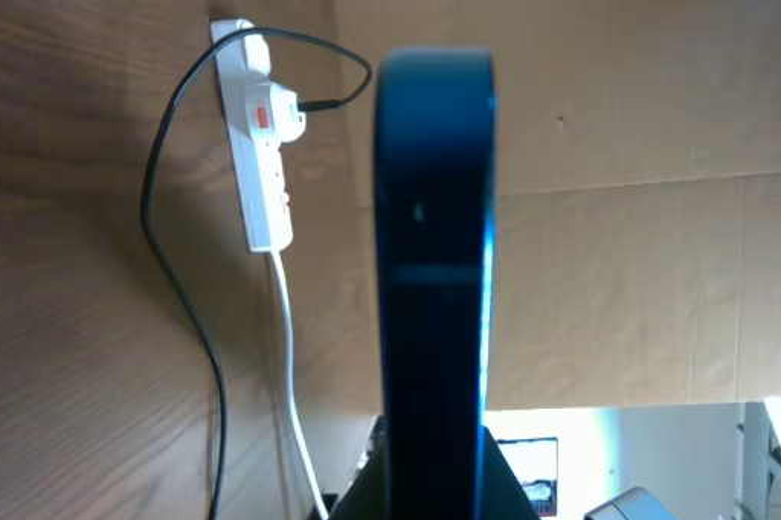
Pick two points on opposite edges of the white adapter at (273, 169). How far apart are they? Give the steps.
Actual span ≈ 19.0 cm
Opposite edges: (250, 35), (287, 244)
Apparent span = √((287 − 250)² + (244 − 35)²) = 212 px
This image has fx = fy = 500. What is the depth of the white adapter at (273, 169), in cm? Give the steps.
Distance from the camera = focal length × actual span ÷ apparent span = 500 × 19.0 ÷ 212 = 44.8 cm
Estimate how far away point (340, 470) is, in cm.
69.4
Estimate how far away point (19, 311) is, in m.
0.232
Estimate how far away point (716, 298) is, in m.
0.854
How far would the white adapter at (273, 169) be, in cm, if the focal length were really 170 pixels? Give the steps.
Distance from the camera = focal length × actual span ÷ apparent span = 170 × 19.0 ÷ 212 = 15.2 cm
